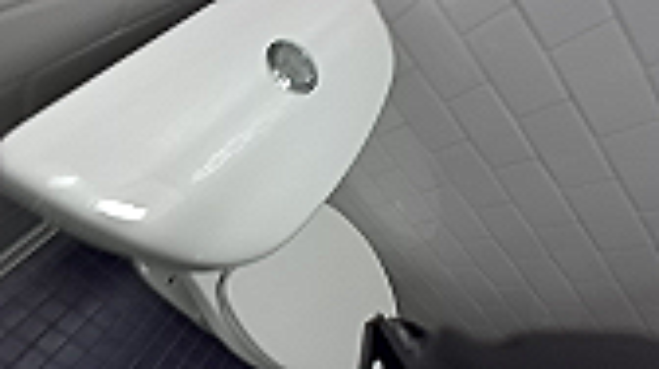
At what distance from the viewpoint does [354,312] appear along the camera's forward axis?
78.3cm

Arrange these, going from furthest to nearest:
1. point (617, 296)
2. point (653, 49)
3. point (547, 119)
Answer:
point (617, 296) > point (547, 119) > point (653, 49)

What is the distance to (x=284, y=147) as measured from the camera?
322 millimetres

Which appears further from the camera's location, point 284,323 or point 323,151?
point 284,323

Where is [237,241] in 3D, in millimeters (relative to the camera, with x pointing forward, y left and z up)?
(296, 74, -40)

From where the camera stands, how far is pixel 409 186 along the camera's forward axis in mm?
737

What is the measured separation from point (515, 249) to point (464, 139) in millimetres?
274

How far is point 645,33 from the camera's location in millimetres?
405

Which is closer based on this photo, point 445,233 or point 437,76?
point 437,76

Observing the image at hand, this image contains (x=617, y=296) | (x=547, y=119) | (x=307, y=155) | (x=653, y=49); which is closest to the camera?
(x=307, y=155)

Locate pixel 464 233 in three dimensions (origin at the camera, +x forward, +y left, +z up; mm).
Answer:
(748, -300, -84)

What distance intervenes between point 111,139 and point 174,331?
2.868 ft

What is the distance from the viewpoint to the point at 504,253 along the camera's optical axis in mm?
731

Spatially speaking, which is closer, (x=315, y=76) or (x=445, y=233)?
(x=315, y=76)

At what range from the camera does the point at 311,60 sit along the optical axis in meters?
0.366

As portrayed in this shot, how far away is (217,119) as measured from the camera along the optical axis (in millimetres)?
290

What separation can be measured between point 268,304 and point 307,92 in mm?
441

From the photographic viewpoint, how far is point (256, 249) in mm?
308

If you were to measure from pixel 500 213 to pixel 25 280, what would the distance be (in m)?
1.060

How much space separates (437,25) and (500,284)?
1.938ft

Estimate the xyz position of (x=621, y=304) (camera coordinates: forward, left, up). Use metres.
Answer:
(0.671, -0.575, -0.213)

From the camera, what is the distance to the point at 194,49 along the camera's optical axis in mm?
298

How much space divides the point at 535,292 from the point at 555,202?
0.866ft
